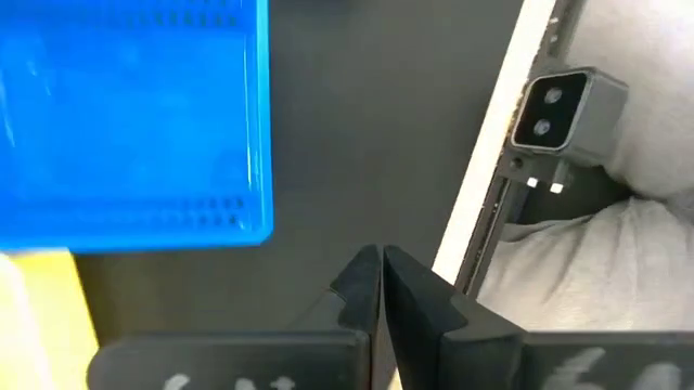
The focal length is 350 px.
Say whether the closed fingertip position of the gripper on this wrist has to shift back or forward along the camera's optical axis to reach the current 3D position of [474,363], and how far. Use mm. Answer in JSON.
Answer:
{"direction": "back", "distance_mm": 63}

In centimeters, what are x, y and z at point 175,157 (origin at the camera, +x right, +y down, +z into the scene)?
(-10.1, -2.3, 20.1)

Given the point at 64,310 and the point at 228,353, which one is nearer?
the point at 228,353

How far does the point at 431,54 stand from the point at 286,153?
0.11 metres

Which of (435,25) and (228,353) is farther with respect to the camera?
(435,25)

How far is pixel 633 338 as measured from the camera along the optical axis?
0.04 m

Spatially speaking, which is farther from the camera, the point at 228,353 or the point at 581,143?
the point at 581,143

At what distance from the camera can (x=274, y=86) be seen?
202 mm

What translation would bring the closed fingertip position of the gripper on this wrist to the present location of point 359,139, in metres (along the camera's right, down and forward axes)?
(-0.004, -0.055, 0.107)

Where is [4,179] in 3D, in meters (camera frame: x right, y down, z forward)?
(-0.187, -0.010, 0.188)

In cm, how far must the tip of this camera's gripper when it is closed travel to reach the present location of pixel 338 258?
12.4

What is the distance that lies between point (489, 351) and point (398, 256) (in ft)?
0.17

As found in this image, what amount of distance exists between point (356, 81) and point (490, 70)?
87mm

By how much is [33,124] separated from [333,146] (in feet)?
0.53

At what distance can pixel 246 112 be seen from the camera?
0.20m

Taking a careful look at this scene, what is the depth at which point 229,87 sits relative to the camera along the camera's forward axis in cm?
19.9

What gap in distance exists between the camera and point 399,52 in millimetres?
210

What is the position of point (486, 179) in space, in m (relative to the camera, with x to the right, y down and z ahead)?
(0.092, -0.013, 0.236)

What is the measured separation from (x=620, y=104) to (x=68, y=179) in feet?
0.98

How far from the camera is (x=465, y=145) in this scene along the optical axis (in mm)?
229

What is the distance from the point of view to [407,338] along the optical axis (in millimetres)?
78

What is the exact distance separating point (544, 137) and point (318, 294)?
166 millimetres

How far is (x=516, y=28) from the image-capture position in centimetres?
21.8

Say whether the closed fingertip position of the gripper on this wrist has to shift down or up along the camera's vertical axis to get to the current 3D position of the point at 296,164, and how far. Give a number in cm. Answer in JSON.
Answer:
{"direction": "up", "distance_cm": 4.0}

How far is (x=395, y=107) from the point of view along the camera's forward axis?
21.6 cm
